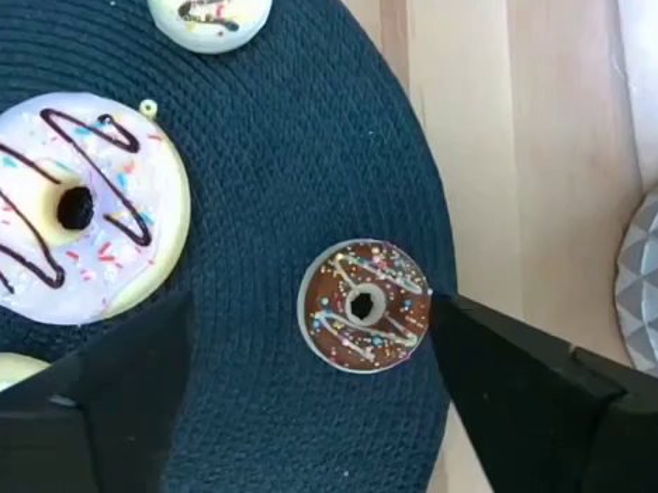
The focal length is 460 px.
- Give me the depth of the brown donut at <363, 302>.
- 6.5 inches
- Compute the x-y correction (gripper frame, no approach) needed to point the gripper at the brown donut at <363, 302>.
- Right by 0.8 inches and down by 0.9 inches
